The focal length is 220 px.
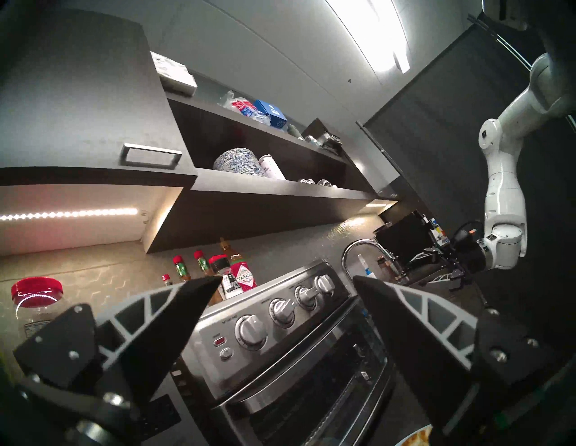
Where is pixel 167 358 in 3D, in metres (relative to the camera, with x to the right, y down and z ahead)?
(-0.045, 0.051, 0.073)

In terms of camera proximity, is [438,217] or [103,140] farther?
[438,217]

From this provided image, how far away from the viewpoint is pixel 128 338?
0.06 meters

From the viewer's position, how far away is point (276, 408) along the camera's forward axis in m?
0.25

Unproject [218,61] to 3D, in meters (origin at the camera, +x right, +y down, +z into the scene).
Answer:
(-0.580, -1.357, 1.688)

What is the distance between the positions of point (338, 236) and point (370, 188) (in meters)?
0.47

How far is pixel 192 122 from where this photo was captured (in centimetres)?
75.6

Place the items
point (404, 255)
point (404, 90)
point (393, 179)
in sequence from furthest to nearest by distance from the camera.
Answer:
point (393, 179) → point (404, 255) → point (404, 90)

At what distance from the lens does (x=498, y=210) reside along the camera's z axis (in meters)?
0.46

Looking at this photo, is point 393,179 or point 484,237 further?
point 393,179

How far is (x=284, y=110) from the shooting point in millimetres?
2547

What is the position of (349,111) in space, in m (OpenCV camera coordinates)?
(0.933, -1.636, 3.119)

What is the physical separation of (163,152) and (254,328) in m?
0.35

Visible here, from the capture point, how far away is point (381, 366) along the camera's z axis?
42.8 cm

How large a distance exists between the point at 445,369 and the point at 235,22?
2158 millimetres

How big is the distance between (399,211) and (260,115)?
2.23 m

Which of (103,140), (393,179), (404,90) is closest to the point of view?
(103,140)

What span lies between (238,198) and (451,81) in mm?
1114

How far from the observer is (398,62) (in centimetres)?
238.0

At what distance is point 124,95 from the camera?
0.43 metres

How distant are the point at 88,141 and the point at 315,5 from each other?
86.57 inches

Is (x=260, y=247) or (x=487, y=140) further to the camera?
(x=260, y=247)

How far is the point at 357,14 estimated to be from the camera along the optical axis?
5.778 feet
